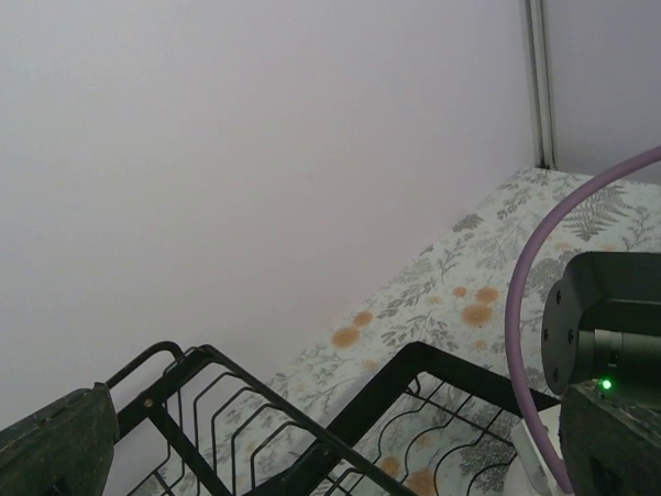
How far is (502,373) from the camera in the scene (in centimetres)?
54.3

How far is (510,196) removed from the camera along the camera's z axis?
83.3 centimetres

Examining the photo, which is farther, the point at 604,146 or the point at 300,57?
the point at 604,146

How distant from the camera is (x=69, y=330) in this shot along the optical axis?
1.532 feet

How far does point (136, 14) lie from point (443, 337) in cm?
49.7

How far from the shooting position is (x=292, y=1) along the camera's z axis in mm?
519

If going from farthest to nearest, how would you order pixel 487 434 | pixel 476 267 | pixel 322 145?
1. pixel 476 267
2. pixel 322 145
3. pixel 487 434

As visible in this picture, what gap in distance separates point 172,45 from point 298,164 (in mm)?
196

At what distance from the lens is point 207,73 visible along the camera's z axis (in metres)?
0.48

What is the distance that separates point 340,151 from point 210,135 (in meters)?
0.18

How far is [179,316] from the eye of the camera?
0.54 meters

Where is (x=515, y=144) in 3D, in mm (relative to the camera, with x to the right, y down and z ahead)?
(335, -187, 860)

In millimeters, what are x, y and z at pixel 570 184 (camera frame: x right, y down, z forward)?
(407, -108, 807)

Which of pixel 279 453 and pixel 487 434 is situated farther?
pixel 279 453

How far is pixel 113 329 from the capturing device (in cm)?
49.5

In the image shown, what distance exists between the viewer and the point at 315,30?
54.5cm

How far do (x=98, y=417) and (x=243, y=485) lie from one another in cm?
49.7

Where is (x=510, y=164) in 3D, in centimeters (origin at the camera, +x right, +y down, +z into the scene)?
(33.0, -15.3, 87.1)

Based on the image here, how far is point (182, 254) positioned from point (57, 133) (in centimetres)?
17.0

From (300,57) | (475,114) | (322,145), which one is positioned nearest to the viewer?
(300,57)

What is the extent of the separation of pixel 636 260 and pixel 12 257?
1.539 feet

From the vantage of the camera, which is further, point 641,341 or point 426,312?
point 426,312

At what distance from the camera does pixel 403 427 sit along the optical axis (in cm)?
52.6
